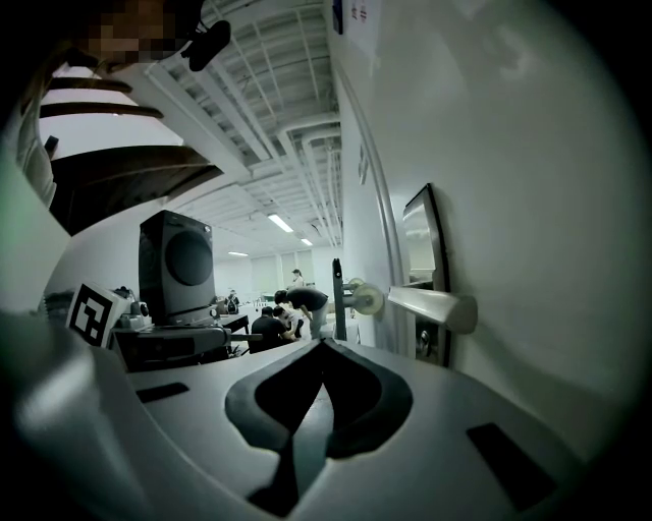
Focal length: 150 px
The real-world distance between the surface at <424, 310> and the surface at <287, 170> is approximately 200.4 centimetres.
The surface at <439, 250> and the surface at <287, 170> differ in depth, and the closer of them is the surface at <439, 250>.
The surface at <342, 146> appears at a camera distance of 112.3 centimetres.
